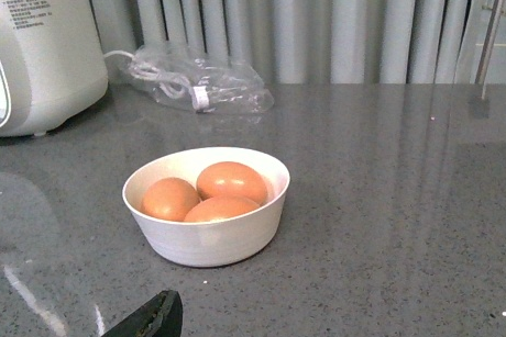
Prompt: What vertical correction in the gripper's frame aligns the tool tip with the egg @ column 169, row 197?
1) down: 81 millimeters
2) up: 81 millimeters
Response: 1) down: 81 millimeters

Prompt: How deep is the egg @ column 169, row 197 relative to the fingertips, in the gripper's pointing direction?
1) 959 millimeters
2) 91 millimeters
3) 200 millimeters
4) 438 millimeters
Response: 3) 200 millimeters

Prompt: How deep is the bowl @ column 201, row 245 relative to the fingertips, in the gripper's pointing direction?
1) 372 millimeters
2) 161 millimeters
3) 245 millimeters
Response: 2) 161 millimeters

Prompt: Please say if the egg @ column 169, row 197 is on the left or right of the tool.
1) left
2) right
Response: 1) left

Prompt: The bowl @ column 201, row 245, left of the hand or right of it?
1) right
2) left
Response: 2) left

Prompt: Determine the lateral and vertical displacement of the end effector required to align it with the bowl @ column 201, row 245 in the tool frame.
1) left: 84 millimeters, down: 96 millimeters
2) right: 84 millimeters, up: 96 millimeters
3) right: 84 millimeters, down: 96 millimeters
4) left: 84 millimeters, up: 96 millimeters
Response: 1) left: 84 millimeters, down: 96 millimeters

